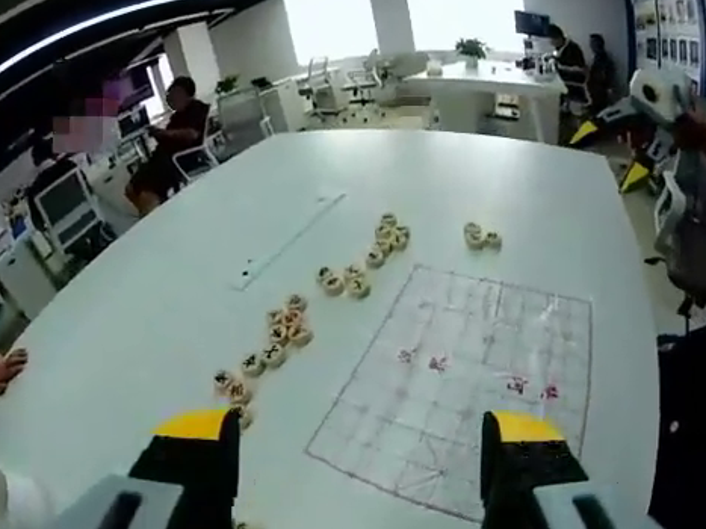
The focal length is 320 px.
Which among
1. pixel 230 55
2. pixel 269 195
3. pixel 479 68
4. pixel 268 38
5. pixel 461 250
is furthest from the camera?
pixel 230 55

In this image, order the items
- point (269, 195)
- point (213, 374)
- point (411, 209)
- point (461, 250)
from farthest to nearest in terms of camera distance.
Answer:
point (269, 195) > point (411, 209) > point (461, 250) > point (213, 374)

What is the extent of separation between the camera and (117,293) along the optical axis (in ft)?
1.713

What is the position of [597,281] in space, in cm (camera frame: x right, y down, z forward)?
(33.3, 2.2, 34.0)

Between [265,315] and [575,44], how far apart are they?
12.964 ft

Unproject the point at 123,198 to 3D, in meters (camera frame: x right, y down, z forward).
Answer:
(-2.030, -0.592, 2.241)

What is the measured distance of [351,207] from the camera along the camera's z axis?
590mm

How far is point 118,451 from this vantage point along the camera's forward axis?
0.261m

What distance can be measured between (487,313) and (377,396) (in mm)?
161

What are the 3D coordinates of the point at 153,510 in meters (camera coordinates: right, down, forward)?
(-0.043, 0.052, 0.043)

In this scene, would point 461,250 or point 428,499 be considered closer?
point 428,499

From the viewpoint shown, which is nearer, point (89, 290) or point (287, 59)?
point (89, 290)

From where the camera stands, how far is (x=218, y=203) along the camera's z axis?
74.5 centimetres

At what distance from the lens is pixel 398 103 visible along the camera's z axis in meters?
4.276

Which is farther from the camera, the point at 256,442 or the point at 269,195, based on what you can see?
the point at 269,195

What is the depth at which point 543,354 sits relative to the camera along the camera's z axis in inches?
11.31

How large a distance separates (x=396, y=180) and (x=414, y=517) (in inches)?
23.42

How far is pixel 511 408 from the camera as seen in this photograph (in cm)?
25.3

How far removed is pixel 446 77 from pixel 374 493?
2336mm

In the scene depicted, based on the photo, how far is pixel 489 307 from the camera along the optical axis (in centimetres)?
35.3

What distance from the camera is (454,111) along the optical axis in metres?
2.383

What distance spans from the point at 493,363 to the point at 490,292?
104mm

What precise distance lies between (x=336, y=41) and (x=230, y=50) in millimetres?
2336
